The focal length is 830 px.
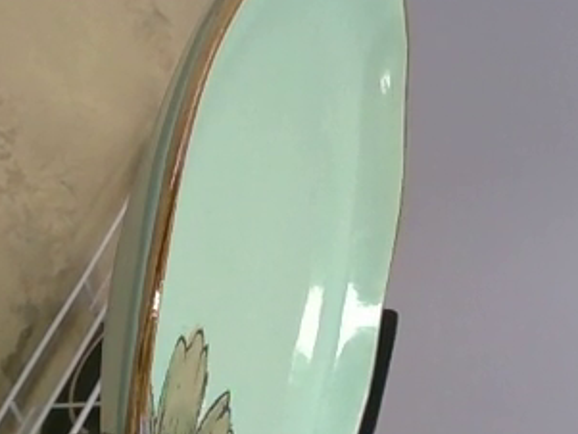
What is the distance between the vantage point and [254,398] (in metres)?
0.221

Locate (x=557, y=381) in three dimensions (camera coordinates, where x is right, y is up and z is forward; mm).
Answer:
(260, -163, 844)

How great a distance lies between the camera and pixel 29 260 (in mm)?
529

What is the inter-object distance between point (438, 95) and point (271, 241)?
0.743m

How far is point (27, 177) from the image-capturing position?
52.2 centimetres

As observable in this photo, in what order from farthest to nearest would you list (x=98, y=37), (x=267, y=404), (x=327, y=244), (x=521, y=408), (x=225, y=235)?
(x=521, y=408) → (x=98, y=37) → (x=327, y=244) → (x=267, y=404) → (x=225, y=235)

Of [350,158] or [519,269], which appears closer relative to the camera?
[350,158]

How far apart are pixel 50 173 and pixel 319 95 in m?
0.370

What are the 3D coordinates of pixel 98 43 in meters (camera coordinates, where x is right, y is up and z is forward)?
(-0.138, 0.124, 0.598)

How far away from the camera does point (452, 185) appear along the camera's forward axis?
2.970 feet

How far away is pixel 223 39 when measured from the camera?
0.473ft

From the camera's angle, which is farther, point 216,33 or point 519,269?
point 519,269

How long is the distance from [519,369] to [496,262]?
4.36 inches

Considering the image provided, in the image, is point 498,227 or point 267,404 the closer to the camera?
point 267,404

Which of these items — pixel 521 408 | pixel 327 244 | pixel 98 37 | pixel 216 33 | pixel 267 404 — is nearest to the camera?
pixel 216 33

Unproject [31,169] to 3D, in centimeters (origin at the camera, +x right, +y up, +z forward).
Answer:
(-16.7, 3.1, 52.4)

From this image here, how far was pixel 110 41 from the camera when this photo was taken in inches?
24.24

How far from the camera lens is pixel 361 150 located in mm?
251

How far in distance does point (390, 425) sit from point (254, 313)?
0.694 m

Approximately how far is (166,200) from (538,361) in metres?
0.788

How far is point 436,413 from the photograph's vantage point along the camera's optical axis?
862mm

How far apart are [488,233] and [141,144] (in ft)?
1.276

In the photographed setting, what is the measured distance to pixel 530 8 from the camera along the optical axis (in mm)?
925
